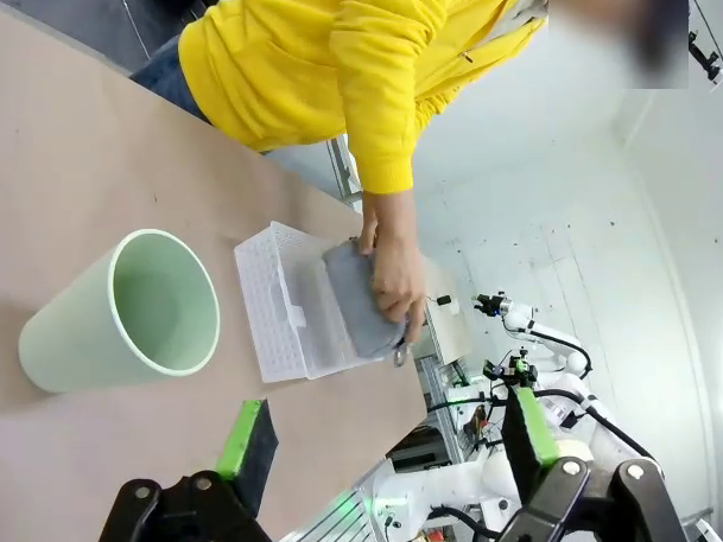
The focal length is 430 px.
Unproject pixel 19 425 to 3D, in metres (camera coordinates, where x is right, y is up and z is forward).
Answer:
(-0.256, -0.116, 0.234)

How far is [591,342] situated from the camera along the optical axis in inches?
124.61

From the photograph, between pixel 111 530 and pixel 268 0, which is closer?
pixel 111 530

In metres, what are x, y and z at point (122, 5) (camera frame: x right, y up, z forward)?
(-1.186, 1.331, 1.618)

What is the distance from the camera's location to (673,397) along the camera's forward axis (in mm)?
2809

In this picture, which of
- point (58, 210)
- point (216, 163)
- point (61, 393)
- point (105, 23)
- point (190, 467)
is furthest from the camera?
point (105, 23)

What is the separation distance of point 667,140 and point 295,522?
3.347m

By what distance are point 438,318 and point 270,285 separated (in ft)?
5.454

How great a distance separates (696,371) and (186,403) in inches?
151.91

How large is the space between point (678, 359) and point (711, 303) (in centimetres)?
61.3

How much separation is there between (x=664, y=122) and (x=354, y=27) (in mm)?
3057

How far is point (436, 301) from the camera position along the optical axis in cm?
221.3

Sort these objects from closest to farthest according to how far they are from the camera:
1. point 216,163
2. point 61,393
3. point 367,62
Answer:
point 61,393 < point 367,62 < point 216,163

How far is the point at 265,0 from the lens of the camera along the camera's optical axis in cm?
55.3

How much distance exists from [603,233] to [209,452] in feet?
11.857

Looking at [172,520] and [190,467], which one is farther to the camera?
[190,467]

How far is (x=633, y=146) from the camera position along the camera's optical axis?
302.1cm

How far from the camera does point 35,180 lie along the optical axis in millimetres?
307

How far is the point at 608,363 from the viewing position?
121.63 inches

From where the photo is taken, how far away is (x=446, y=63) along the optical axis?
2.277 feet

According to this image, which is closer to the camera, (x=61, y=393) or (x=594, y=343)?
(x=61, y=393)

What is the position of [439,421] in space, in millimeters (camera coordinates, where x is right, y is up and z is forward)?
(389, -746, 2021)

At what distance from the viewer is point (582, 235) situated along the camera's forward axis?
3.296 meters
